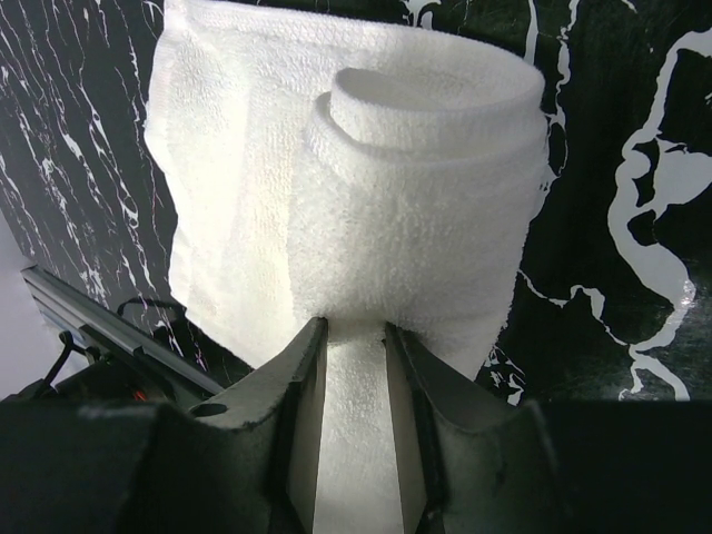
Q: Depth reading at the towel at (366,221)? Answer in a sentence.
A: The towel at (366,221) appears at a camera distance of 0.115 m.
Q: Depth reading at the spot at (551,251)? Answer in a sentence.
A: The spot at (551,251) appears at a camera distance of 0.139 m.
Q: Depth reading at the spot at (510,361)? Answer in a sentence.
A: The spot at (510,361) appears at a camera distance of 0.166 m.
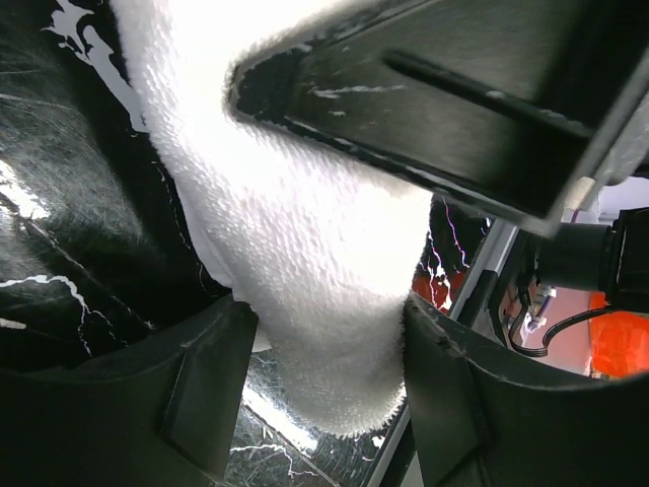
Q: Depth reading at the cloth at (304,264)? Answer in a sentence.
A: The cloth at (304,264) appears at a camera distance of 0.109 m.
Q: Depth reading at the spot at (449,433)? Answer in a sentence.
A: The spot at (449,433) appears at a camera distance of 0.085 m.
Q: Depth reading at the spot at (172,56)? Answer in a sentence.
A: The spot at (172,56) appears at a camera distance of 0.087 m.
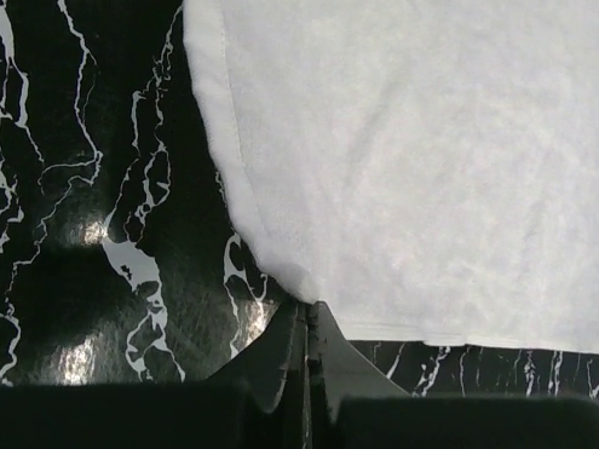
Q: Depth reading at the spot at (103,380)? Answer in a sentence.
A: The spot at (103,380) appears at a camera distance of 0.190 m.
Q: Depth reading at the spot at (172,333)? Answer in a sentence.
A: The spot at (172,333) appears at a camera distance of 0.206 m.
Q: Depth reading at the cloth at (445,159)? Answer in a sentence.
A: The cloth at (445,159) appears at a camera distance of 0.302 m.
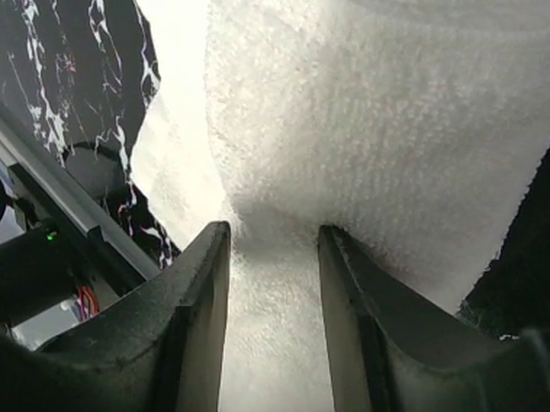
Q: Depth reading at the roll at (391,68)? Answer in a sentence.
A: The roll at (391,68) appears at a camera distance of 0.102 m.
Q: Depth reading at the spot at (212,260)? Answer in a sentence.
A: The spot at (212,260) appears at a camera distance of 0.117 m.
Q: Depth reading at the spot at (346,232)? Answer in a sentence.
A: The spot at (346,232) appears at a camera distance of 0.135 m.
